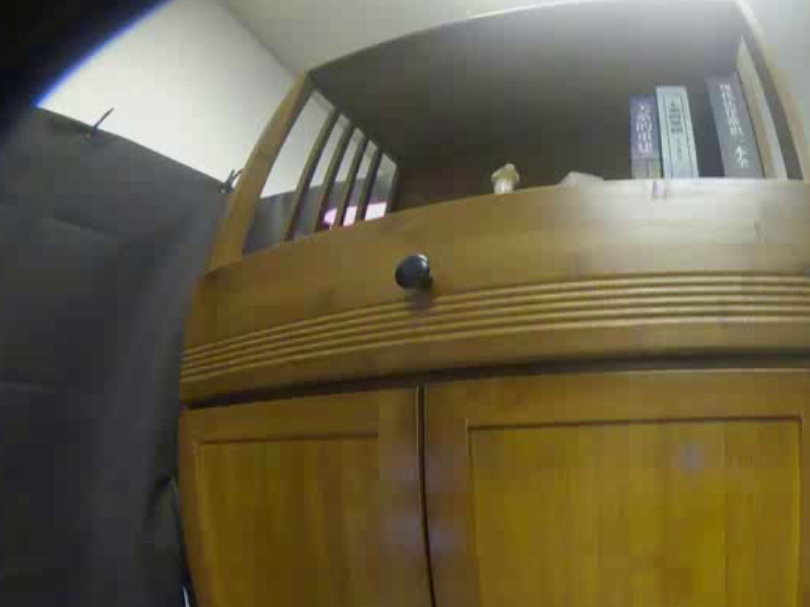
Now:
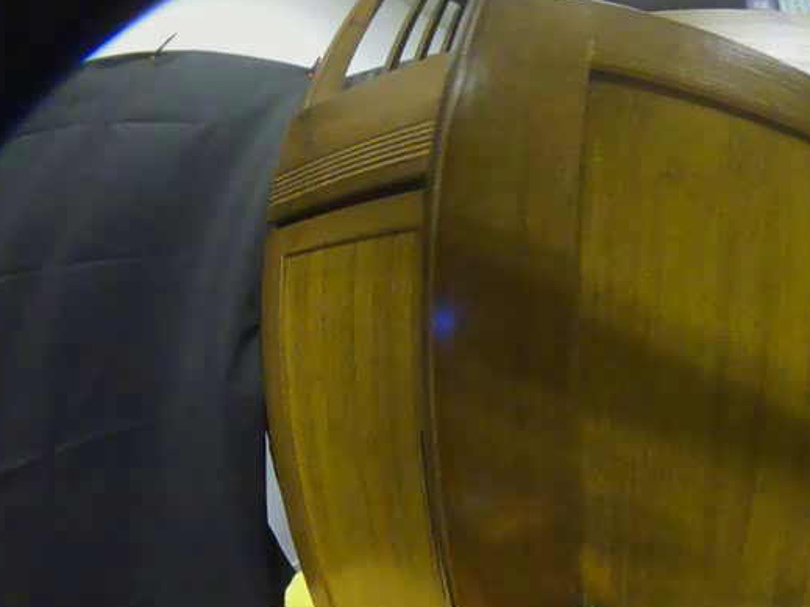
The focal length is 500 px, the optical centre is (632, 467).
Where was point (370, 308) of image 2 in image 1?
[284, 510]
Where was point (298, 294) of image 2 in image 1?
[215, 483]
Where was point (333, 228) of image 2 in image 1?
[243, 422]
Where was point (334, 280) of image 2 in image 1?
[248, 475]
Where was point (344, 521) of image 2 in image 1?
out of view
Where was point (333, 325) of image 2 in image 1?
[250, 520]
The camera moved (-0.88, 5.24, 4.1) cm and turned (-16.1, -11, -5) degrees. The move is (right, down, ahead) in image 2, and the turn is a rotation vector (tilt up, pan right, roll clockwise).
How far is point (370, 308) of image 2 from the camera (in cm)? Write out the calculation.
Match in image 1: (284, 510)
Lens distortion: too large to triangulate
Estimated depth ≈ 30.5 cm
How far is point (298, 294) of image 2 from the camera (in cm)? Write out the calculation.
Match in image 1: (215, 483)
Lens distortion: too large to triangulate
Estimated depth ≈ 31.9 cm
